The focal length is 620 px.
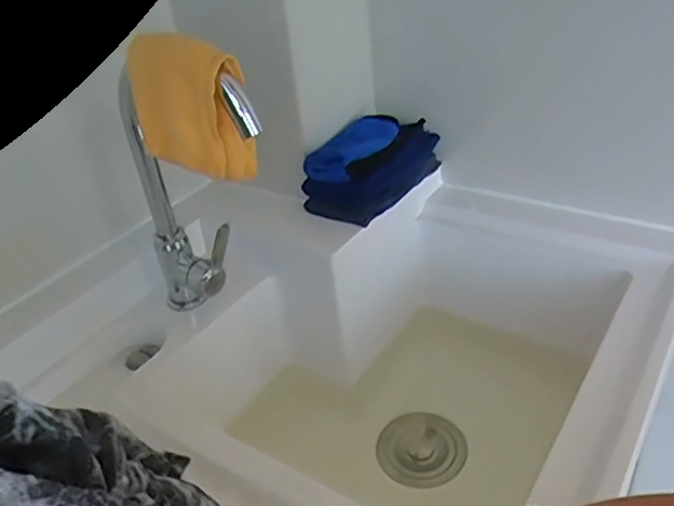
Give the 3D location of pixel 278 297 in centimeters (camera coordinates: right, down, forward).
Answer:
(-7.6, 5.8, 80.1)

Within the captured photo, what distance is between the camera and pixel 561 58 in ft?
2.100

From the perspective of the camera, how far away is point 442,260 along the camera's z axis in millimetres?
921

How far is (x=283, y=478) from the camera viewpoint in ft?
1.743

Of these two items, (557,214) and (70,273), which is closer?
(70,273)

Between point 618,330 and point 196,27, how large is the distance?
0.643 metres

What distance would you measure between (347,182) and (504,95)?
0.723 ft

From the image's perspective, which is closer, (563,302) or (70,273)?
(70,273)

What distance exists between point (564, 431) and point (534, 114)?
0.441 m

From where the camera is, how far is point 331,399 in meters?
0.811

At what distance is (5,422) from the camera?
0.231m

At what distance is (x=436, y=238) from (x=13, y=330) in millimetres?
557

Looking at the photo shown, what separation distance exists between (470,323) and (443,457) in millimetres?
209

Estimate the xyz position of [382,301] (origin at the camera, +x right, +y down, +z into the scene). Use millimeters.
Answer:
(74, 77, 1001)

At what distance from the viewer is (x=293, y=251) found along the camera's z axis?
0.791 metres

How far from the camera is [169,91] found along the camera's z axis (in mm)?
541

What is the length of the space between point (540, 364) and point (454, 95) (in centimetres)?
38.4

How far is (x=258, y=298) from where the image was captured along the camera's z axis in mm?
804

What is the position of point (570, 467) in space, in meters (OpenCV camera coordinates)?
(0.334, 0.306, 0.889)

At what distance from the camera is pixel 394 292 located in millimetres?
987
